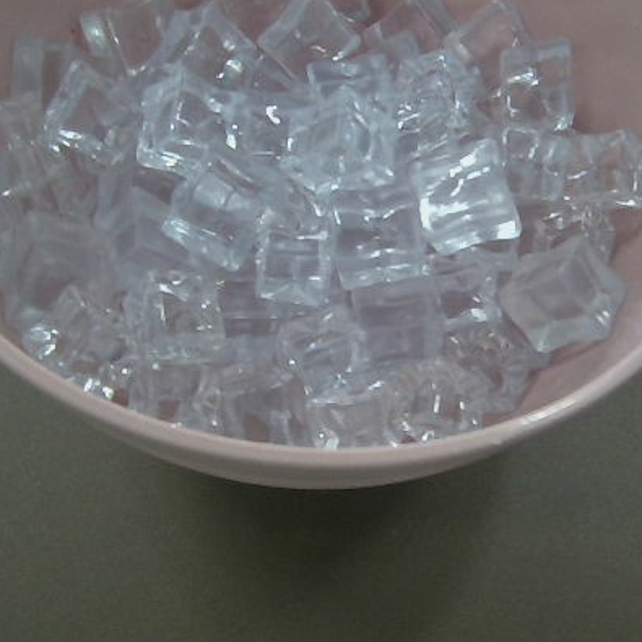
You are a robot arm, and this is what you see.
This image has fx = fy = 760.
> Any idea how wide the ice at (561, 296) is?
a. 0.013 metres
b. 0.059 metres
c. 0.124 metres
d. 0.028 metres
d
